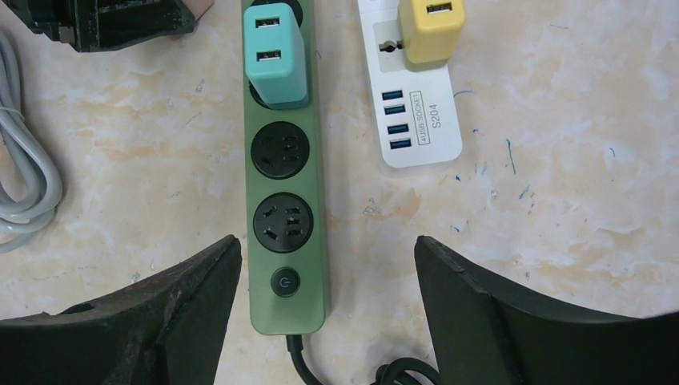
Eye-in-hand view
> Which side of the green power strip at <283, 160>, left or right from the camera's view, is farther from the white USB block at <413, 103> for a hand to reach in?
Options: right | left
left
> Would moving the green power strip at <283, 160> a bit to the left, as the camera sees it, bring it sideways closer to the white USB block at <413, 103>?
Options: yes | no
no
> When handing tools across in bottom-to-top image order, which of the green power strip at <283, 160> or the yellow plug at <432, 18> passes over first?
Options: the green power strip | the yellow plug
the green power strip
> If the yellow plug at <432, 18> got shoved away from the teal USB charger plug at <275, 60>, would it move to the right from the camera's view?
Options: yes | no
yes
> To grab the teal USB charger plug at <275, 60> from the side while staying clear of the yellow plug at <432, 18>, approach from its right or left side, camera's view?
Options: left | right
left
